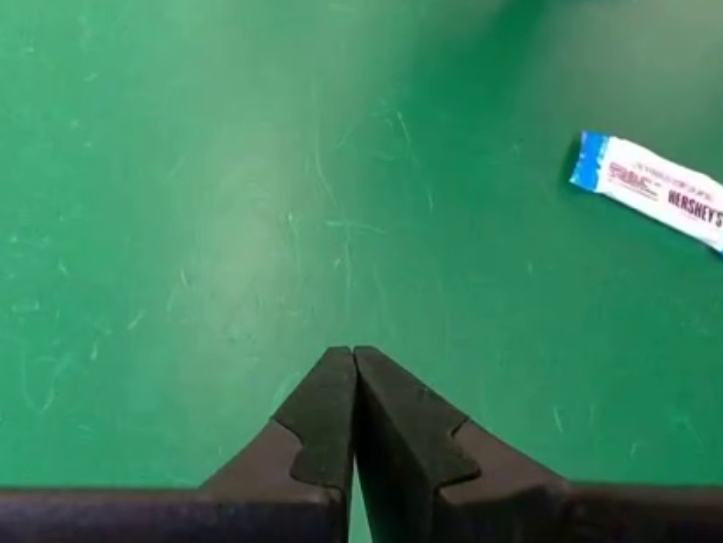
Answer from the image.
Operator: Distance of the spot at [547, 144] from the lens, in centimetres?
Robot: About 29.1 centimetres.
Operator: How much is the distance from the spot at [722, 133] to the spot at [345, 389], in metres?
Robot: About 0.327 metres.
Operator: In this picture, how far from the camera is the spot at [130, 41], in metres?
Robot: About 0.243 metres.
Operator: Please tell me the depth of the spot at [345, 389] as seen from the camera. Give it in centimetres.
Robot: About 8.4 centimetres.
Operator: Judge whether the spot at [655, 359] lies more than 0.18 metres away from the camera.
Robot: Yes.
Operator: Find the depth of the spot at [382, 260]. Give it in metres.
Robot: About 0.247 metres.
